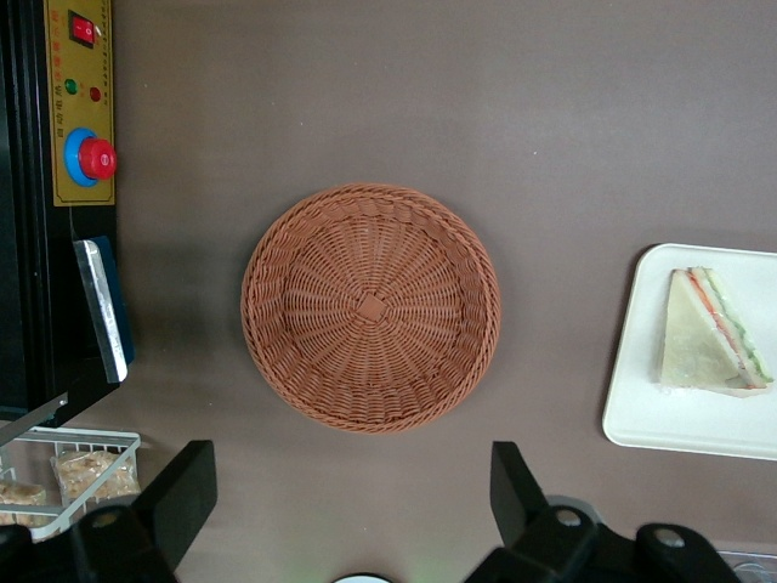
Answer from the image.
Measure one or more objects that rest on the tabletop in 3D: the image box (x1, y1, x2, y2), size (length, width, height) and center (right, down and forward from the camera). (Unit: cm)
1. brown wicker basket: [242, 183, 500, 432], [28.3, 28.1, 5.8], [-1.9, 2.2, 55.7] cm

